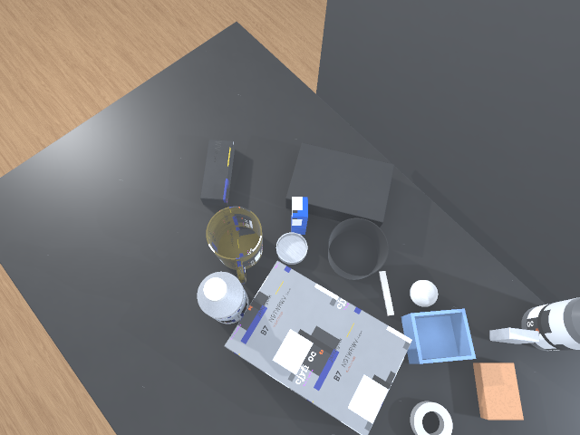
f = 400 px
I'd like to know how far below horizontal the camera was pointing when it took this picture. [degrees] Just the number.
70
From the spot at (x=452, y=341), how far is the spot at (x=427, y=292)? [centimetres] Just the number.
9.2
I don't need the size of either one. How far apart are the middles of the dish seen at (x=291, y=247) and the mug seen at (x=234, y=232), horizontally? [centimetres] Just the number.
8.9
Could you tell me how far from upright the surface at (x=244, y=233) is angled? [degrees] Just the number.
89
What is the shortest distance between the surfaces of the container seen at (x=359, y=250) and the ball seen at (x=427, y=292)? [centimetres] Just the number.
6.1
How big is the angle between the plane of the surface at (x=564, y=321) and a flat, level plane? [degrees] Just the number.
90
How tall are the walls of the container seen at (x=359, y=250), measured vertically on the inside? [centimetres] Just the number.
5.0
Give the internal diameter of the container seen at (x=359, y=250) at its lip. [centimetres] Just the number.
9.4
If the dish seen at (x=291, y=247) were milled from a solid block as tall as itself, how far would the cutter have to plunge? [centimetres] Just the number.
1.1
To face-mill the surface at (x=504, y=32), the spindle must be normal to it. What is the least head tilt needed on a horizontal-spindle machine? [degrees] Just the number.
0
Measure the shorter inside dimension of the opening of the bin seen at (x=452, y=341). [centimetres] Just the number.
6.2
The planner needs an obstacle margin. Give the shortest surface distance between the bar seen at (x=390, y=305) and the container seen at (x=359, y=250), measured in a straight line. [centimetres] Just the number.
0.8
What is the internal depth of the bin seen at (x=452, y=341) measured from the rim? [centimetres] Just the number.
4.7
